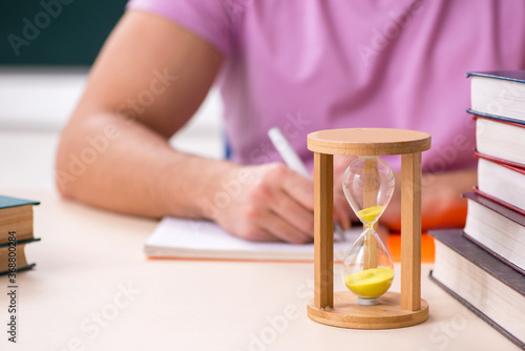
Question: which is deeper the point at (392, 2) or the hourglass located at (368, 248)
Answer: When the point at (392, 2) and the hourglass located at (368, 248) are compared by camera distance, the farther is the point at (392, 2).

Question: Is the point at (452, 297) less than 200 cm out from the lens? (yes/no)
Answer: yes

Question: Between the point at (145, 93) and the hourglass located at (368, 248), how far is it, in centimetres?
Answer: The 3D distance between the hourglass located at (368, 248) and the point at (145, 93) comes to 42.4 cm.

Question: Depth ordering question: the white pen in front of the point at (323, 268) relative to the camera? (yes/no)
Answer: no

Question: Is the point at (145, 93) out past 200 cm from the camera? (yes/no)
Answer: no

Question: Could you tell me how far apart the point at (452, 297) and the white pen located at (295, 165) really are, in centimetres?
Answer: The real-world distance between the point at (452, 297) and the white pen located at (295, 165) is approximately 23.6 cm.

